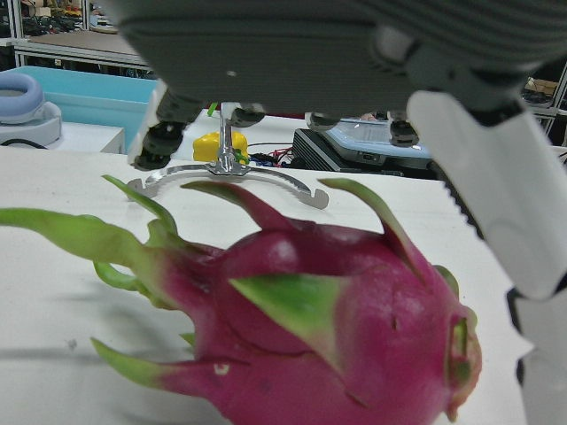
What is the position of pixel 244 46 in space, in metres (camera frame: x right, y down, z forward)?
(-0.008, -0.032, 0.080)

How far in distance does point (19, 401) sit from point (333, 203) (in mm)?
333

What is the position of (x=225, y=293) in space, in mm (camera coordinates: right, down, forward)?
(-23, 32, 158)

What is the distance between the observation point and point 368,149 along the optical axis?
25.32 inches

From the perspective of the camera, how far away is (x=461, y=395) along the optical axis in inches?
6.19

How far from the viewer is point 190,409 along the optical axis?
0.653 ft

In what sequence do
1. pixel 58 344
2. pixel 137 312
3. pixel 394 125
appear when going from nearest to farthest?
pixel 394 125 → pixel 58 344 → pixel 137 312

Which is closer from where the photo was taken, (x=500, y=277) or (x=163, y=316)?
(x=163, y=316)

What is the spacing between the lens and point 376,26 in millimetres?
73

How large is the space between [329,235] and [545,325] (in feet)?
0.34

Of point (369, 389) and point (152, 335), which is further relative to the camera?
point (152, 335)

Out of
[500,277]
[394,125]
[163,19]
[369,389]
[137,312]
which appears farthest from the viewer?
[500,277]

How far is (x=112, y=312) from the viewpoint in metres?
0.25

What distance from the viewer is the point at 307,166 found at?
0.76 meters

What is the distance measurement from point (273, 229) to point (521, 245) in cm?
11.4

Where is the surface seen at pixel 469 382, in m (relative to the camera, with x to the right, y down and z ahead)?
(0.069, 0.064, 0.153)

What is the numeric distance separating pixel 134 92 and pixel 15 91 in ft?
0.83

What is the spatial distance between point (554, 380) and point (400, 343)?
0.232 feet

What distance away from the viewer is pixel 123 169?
46.1 centimetres

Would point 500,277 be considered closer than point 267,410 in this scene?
No

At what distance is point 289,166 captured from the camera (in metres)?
0.78

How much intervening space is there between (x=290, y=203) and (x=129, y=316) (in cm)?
22.5

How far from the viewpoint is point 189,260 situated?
0.613 ft
